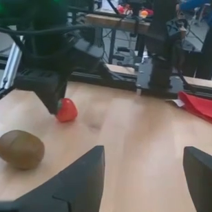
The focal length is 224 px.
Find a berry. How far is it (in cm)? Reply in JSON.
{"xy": [67, 109], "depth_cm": 42.7}
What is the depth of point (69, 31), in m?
0.341
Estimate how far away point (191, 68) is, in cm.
231.8
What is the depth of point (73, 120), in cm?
44.6
